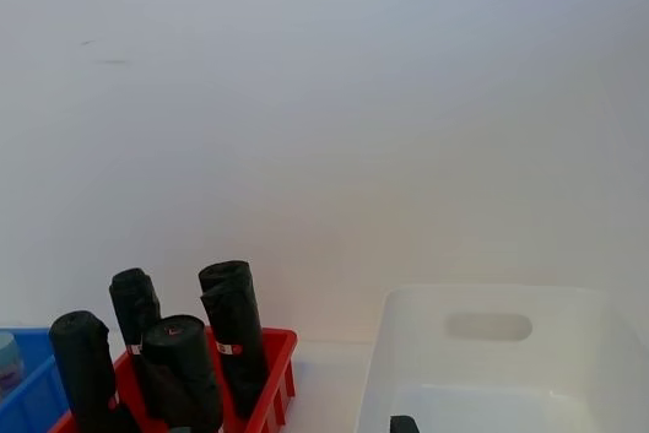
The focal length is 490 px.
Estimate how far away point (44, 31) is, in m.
0.542
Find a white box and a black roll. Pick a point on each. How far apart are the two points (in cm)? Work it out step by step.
White box: at (525, 383), depth ≈ 47.4 cm
Black roll: at (226, 282), depth ≈ 42.4 cm
Gap in the image plane ≈ 30.6 cm
Depth gap = 47.4 - 42.4 = 5.0 cm
Straight-line distance = sqrt(gap in the image plane^2 + depth gap^2) = sqrt(30.6^2 + 5.0^2) = 31.0 cm
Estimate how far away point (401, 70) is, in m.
0.467
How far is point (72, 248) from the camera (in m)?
0.660
